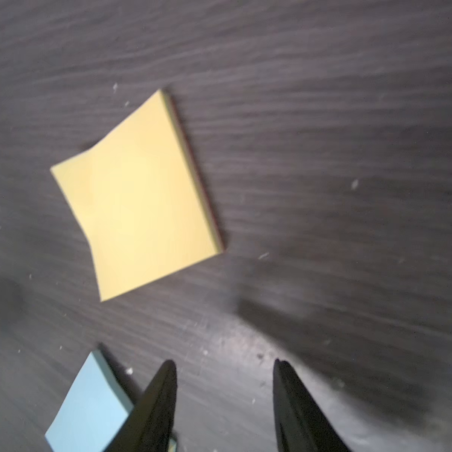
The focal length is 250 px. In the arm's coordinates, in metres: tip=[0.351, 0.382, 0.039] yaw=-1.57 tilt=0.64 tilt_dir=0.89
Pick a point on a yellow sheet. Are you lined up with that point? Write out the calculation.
Yellow sheet: at (130, 187)
Going straight down, the gripper lands at: (253, 346)
Error right in the image ≈ -0.062 m
Error up in the image ≈ 0.067 m
Image right, in the arm's axes = (cos(yaw), sin(yaw)) = (cos(-1.57), sin(-1.57)) = (0.001, -1.000)
Image up, in the arm's axes = (-sin(yaw), cos(yaw)) = (1.000, 0.001)
Move = error right * image right + error up * image up = -0.062 * (0.001, -1.000) + 0.067 * (1.000, 0.001) = (0.067, 0.062) m
Goal = tip + move = (0.351, 0.382) + (0.067, 0.062) = (0.418, 0.444) m
Length of the move = sqrt(0.067^2 + 0.062^2) = 0.091 m
Lined up (within 0.02 m)? 0.091 >= 0.02, so no
